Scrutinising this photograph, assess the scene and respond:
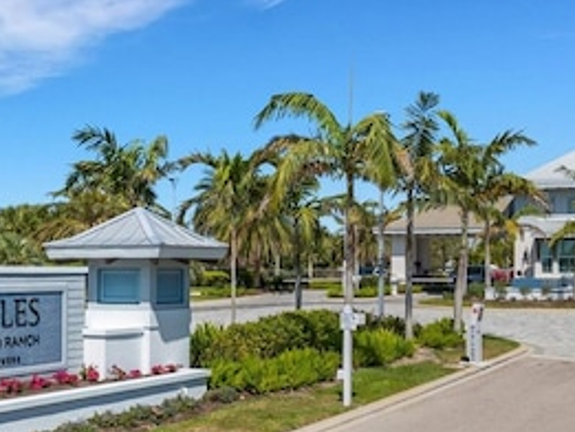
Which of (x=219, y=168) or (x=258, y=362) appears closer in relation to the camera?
(x=258, y=362)

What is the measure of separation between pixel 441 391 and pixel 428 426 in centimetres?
324

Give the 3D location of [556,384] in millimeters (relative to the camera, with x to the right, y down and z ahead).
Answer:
(5050, 3185, 16231)

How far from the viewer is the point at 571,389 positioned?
1574 cm

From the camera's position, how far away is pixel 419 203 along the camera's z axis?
23.7 meters

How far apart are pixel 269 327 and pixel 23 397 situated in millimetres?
7005

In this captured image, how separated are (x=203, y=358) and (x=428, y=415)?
4.41 metres

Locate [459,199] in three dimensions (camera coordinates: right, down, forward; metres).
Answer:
(4.60, -0.42, 23.37)

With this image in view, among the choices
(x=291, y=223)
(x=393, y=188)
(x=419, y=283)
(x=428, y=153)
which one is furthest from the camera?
(x=419, y=283)

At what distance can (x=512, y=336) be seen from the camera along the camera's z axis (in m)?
25.5

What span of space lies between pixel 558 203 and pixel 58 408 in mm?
45636

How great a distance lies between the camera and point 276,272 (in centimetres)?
5884

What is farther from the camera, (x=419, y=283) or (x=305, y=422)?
(x=419, y=283)

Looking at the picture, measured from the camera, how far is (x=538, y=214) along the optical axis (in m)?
50.4

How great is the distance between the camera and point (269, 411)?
1261 cm

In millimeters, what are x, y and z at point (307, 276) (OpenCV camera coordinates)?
(1557, 4933, 69294)

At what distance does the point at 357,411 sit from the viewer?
13088mm

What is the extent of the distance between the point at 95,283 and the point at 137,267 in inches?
34.3

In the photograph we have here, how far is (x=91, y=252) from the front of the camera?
13342mm

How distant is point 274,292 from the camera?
54477 mm

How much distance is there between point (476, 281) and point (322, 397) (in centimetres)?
4293

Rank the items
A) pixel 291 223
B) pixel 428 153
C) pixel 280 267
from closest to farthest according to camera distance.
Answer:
pixel 428 153, pixel 291 223, pixel 280 267

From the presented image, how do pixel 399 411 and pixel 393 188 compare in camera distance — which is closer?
pixel 399 411
